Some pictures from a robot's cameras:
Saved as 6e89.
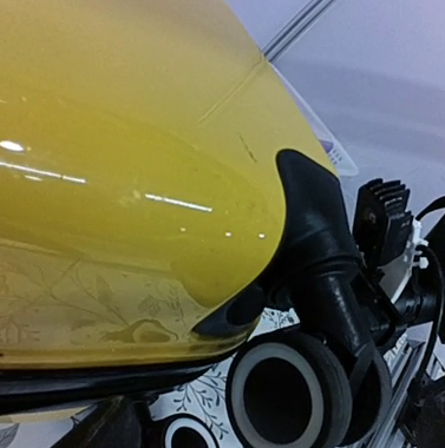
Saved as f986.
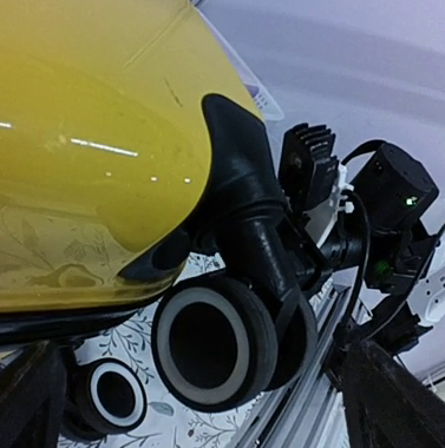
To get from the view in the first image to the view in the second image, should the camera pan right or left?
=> right
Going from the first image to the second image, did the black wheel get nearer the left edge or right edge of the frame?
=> left edge
